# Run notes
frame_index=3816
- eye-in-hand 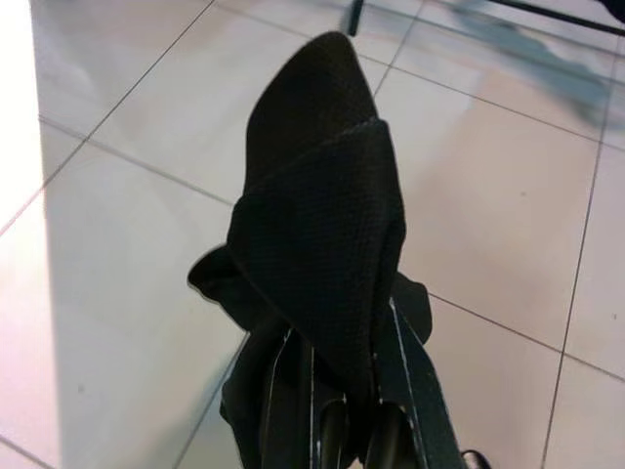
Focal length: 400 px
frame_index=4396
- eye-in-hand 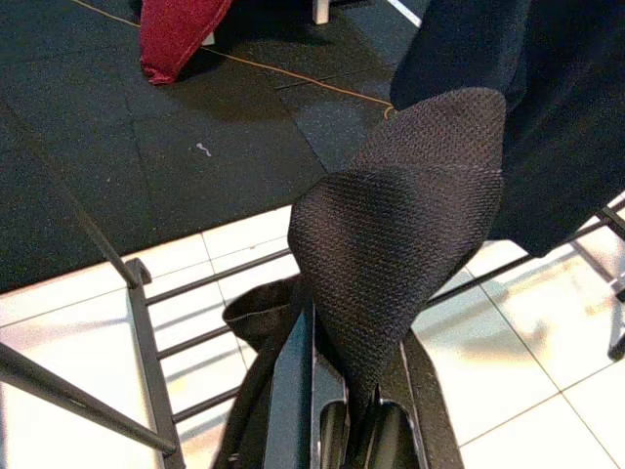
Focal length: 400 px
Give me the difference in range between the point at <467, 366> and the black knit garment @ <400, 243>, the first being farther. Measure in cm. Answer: 69.7 cm
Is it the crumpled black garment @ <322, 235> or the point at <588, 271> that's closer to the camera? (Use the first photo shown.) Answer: the crumpled black garment @ <322, 235>
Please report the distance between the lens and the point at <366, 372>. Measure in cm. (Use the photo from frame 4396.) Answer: 6.7 cm
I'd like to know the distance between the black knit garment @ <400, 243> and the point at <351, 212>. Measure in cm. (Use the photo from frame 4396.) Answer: 1.3 cm
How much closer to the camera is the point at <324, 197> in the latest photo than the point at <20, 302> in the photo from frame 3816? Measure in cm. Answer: 62.2 cm
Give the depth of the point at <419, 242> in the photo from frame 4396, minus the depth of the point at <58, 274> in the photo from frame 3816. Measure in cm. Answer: -66.9 cm
